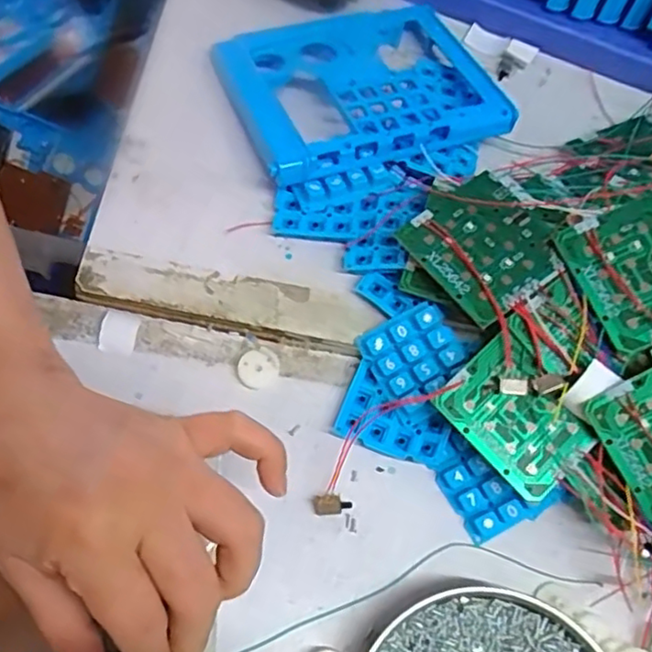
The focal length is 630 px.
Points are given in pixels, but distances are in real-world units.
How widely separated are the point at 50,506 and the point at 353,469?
0.184m

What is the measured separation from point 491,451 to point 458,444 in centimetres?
2.8

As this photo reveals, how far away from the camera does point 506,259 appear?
0.353m

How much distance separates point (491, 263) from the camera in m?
0.352

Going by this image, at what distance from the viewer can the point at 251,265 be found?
0.375 metres

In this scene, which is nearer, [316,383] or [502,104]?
[316,383]

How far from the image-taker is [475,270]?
350 mm

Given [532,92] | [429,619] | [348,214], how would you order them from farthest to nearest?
1. [532,92]
2. [348,214]
3. [429,619]

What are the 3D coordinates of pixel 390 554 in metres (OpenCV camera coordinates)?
(0.033, 0.122, 0.333)

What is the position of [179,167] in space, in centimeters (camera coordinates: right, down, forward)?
(-9.4, -9.9, 39.8)

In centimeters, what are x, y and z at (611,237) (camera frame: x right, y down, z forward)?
(14.7, -4.4, 35.2)

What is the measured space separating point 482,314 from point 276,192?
146mm

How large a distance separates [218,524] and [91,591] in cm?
5.1

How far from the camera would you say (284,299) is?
0.370m

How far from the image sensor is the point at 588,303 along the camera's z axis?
34.5 cm

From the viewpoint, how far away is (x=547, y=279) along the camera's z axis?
0.350 metres

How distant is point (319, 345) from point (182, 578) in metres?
0.181

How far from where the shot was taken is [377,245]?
379mm

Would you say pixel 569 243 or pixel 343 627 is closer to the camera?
pixel 343 627

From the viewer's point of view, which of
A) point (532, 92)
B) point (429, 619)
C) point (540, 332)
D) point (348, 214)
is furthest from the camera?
point (532, 92)

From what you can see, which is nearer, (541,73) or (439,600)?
(439,600)

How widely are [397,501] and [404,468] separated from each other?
0.76 inches

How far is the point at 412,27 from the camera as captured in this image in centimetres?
47.1
